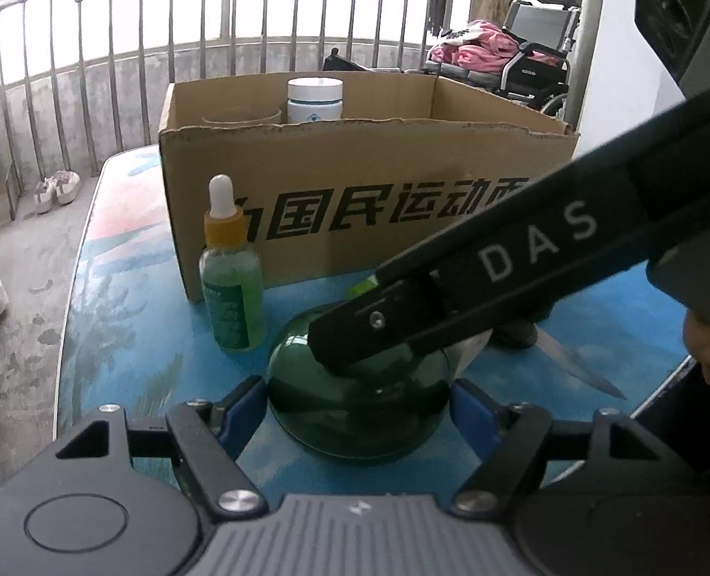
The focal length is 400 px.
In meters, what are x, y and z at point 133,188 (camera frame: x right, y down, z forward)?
(-0.244, -0.109, 0.379)

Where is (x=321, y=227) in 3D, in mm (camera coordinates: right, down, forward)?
(-20, -36, 239)

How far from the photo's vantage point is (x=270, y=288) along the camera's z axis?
0.840 feet

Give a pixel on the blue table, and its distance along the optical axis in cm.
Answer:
[151, 354], 19.6 cm

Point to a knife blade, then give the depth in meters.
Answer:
[581,364], 0.219 meters

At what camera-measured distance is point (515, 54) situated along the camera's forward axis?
124.0cm

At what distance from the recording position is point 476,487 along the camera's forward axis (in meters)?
0.062

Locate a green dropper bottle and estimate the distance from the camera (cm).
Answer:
[230,284], 17.7 cm

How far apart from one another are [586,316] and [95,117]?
214.7cm

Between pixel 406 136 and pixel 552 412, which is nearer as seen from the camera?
pixel 552 412

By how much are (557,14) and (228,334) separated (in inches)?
76.30

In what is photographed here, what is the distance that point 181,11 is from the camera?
1.408 m

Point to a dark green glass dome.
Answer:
(360, 402)

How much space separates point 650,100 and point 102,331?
1373 mm

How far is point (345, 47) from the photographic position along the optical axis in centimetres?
178.3

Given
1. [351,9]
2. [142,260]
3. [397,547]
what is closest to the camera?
[397,547]

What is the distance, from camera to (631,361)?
0.222 meters

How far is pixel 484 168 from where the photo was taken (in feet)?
0.836

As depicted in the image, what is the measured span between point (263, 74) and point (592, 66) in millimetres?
1264

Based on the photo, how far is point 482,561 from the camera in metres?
0.044

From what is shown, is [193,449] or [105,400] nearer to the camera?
[193,449]
